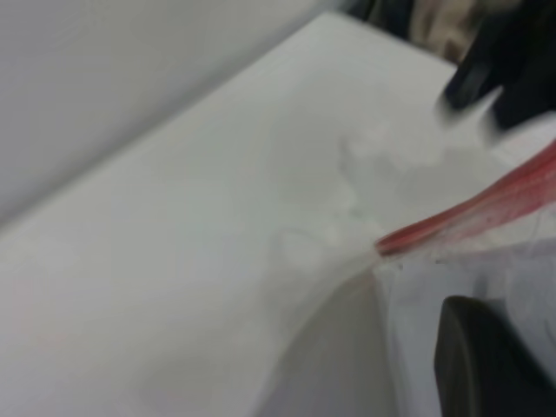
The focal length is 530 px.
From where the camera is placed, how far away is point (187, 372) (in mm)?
270

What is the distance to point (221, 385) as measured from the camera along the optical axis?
27.0cm

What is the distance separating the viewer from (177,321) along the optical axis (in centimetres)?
28.8

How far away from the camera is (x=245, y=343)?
288 mm

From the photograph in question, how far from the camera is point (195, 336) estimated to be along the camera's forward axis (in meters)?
0.283

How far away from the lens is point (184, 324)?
28.7 centimetres

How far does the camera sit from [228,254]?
1.083 feet

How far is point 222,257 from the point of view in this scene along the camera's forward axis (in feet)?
1.074
